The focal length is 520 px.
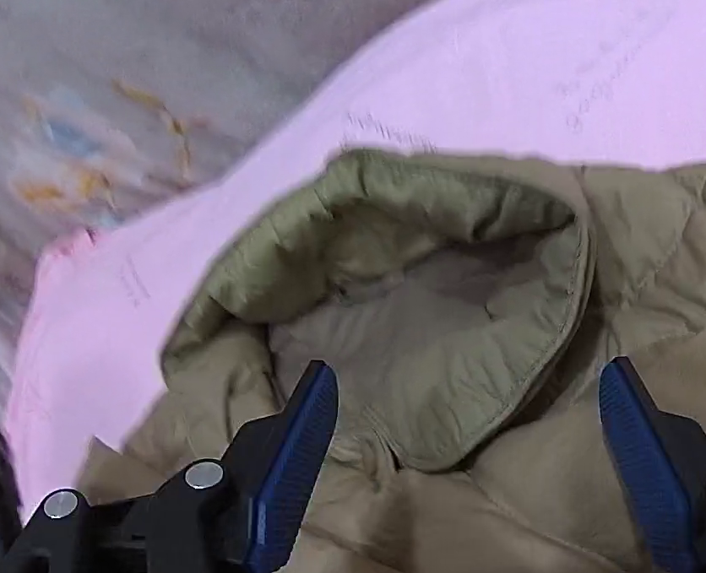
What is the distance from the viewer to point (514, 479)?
13.2 cm

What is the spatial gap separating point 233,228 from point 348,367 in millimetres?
267

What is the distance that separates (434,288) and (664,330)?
11.1 centimetres

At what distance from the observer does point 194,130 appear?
54.3 cm

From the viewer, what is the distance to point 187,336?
0.297m

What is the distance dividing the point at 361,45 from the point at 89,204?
0.452 meters

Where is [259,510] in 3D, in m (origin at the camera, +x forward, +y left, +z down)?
(0.078, 0.016, 0.036)

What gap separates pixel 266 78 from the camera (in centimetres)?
48.5

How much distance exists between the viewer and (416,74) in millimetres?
347

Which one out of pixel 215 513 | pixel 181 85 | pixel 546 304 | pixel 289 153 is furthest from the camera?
pixel 181 85

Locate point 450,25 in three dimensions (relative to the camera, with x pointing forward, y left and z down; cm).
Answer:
(34.9, -6.6, -19.3)

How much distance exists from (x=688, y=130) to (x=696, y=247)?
0.076 m

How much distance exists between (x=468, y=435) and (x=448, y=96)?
0.232 metres

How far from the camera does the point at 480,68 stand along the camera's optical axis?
0.301 meters

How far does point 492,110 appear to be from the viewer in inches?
10.87

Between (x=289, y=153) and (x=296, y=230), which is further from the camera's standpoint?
(x=289, y=153)

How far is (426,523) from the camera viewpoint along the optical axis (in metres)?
0.144

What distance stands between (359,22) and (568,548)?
0.439 meters

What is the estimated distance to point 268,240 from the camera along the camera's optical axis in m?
0.253

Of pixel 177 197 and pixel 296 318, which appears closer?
pixel 296 318

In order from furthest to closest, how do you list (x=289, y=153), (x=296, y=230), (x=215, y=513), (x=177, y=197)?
1. (x=177, y=197)
2. (x=289, y=153)
3. (x=296, y=230)
4. (x=215, y=513)

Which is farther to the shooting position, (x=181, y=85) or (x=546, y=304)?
(x=181, y=85)

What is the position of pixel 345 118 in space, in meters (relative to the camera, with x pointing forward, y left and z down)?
(0.383, 0.008, -0.126)
